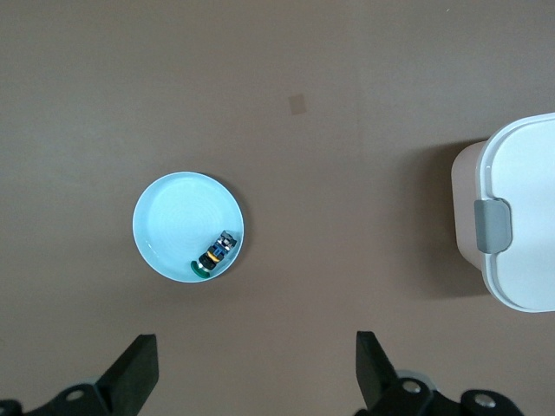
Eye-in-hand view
gripper has to go left to reach the light blue plate @ x=184, y=211?
Yes
The white container @ x=501, y=175 left of the gripper?
No
How far is the light blue plate @ x=184, y=211 beyond where the jaws currently end, along the gripper axis? [centimeters]
40.2
Moving forward 30cm along where it's aimed, does the hand stay short of the white container @ x=501, y=175?
No
